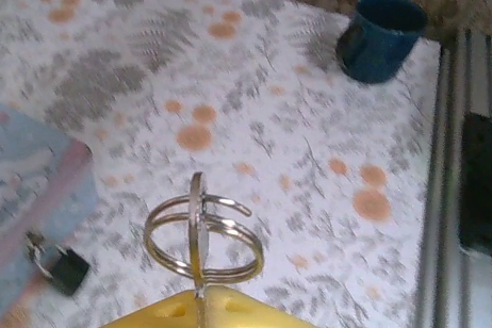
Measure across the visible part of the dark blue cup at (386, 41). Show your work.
True span ≈ 7.9 cm
Edge pixels: (350, 23), (408, 53)
Apparent span = √((408 − 350)² + (53 − 23)²) = 65 px
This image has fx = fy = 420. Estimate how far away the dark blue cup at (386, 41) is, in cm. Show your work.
Depth = focal length × true span / apparent span = 420 × 7.9 / 65 = 51.0 cm
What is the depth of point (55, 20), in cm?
60.4
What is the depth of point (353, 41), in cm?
51.9
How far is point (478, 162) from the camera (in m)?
0.439
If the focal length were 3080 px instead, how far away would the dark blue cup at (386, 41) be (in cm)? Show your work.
Depth = focal length × true span / apparent span = 3080 × 7.9 / 65 = 374.3 cm
